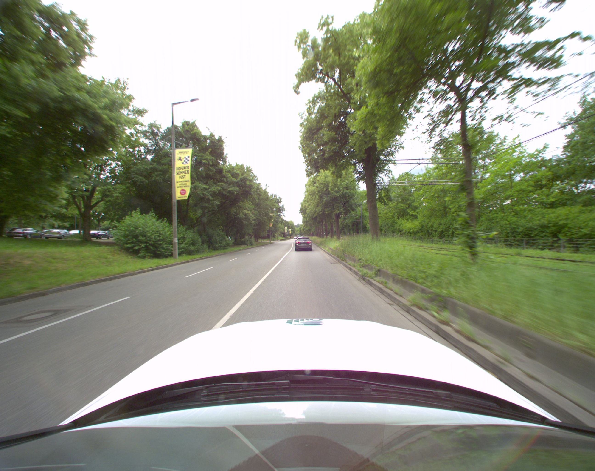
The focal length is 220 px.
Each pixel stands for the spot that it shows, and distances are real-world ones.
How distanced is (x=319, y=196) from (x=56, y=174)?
75.8ft

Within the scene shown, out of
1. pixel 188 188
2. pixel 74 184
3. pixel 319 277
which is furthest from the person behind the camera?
pixel 188 188

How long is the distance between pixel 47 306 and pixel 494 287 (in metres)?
9.47

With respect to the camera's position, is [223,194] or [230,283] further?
[223,194]

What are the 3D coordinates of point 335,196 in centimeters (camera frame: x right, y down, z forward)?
(409, -444, 2666)

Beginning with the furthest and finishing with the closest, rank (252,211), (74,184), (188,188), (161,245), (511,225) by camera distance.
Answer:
(252,211) → (511,225) → (161,245) → (188,188) → (74,184)

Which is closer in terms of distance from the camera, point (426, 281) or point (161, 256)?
point (426, 281)

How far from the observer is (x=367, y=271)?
7.72m

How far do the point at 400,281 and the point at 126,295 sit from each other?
7.48 meters

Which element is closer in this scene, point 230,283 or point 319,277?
point 230,283

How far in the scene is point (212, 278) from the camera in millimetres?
8428

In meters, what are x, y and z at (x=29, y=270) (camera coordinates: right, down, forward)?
(-10.96, 1.44, 8.97)

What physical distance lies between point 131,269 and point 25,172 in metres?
5.25

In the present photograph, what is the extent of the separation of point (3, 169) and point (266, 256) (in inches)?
531

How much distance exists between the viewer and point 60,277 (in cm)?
816

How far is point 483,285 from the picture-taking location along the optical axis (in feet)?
12.1

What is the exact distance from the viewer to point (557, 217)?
1625 cm

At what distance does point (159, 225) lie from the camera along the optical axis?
16.6 m

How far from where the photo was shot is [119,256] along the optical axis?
14.1m

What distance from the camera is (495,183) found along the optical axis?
22.9m

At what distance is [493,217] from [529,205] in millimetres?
4359

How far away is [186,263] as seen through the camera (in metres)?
15.1

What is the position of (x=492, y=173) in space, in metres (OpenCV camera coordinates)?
(17.99, -5.67, 21.04)
